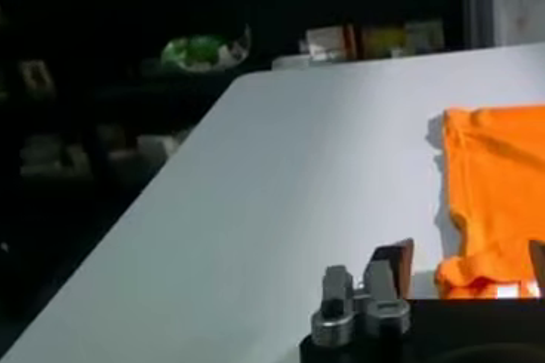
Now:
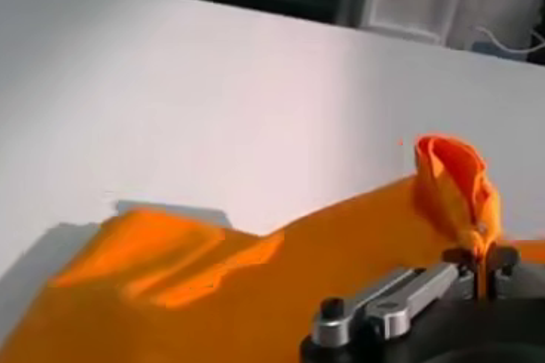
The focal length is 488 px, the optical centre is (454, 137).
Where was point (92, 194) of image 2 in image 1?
[426, 178]
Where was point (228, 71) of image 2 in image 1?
[458, 93]
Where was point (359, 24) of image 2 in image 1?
hidden
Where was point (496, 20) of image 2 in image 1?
out of view
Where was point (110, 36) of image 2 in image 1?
[369, 93]
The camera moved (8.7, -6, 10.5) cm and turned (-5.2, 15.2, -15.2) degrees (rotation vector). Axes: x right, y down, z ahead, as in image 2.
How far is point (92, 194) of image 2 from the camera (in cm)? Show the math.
In image 1: (426, 178)
Lens distortion: small
Without the rotation = (426, 178) rotated by (5.2, -15.2, 15.2) degrees = (288, 108)
Disparity in x = 288 - 92 = 196 px
Pixels from centre = 288 - 454 = -166 px
Depth = (focal length · move right - pixels from centre · move ahead) / disparity = (488 · 8.7 - (-166) · 10.5) / 196 = (4245.6 - (-1743)) / 196 = 5988.6 / 196 = 30.6 cm
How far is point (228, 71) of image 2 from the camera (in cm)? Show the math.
In image 1: (458, 93)
Lens distortion: small
Without the rotation = (458, 93) rotated by (5.2, -15.2, 15.2) degrees = (345, 31)
Disparity in x = 345 - 228 = 117 px
Pixels from centre = 345 - 454 = -109 px
Depth = (focal length · move right - pixels from centre · move ahead) / disparity = (488 · 8.7 - (-109) · 10.5) / 117 = (4245.6 - (-1144.5)) / 117 = 5390.1 / 117 = 46.1 cm
